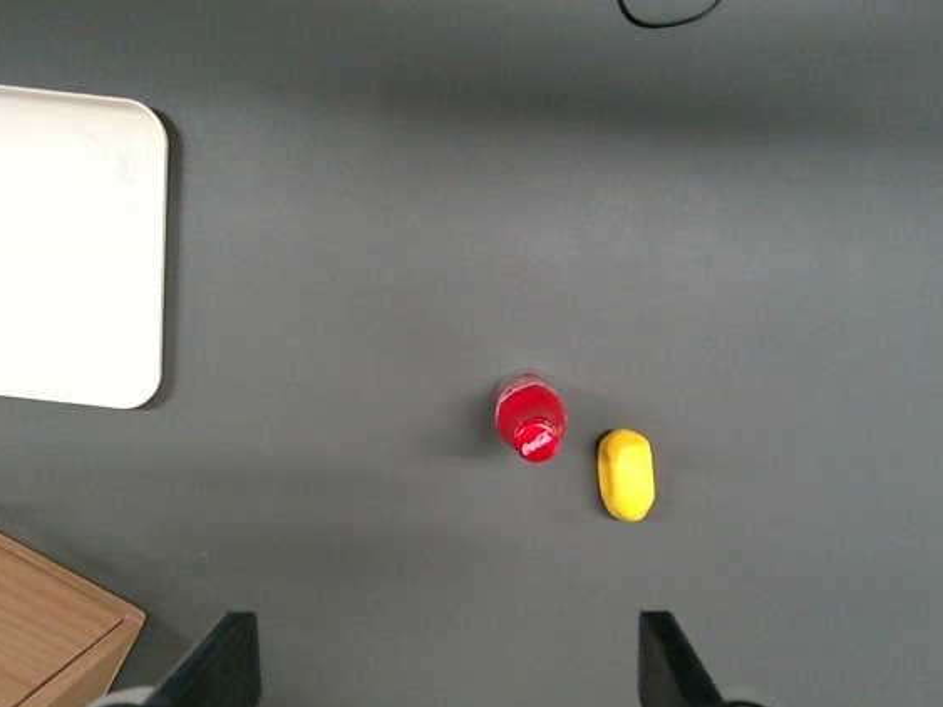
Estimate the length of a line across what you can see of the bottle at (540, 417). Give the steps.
Physical size ≈ 4.8 cm
Endpoints: (496, 417), (565, 417)
Apparent size = 565 − 496 = 69 px
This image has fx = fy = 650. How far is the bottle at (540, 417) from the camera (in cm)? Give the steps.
Distance from the camera = focal length × physical size / apparent size = 650 × 4.8 / 69 = 45.2 cm
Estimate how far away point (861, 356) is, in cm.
57.7
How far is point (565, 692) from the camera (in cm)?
62.8
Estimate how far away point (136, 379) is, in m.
0.583
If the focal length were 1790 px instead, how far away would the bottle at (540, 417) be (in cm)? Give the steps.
Distance from the camera = focal length × physical size / apparent size = 1790 × 4.8 / 69 = 124.5 cm
